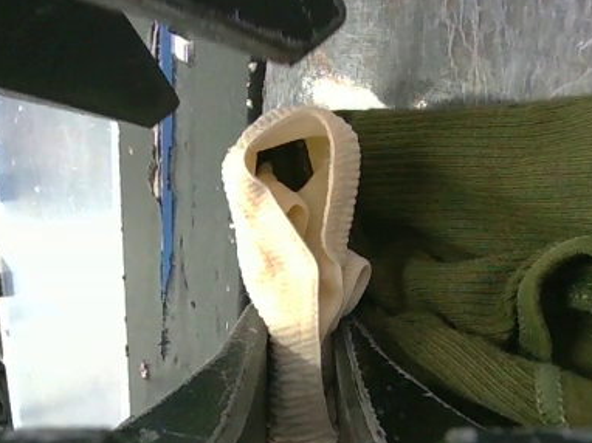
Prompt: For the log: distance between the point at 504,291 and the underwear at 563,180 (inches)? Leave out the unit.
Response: 0.9

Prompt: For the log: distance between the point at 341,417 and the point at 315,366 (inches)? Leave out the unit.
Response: 0.4

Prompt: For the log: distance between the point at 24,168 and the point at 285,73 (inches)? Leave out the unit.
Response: 14.8

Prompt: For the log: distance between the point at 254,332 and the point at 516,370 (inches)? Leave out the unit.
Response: 2.1

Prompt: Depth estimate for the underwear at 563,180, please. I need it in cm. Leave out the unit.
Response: 10.5

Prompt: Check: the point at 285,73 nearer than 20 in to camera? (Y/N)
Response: Y

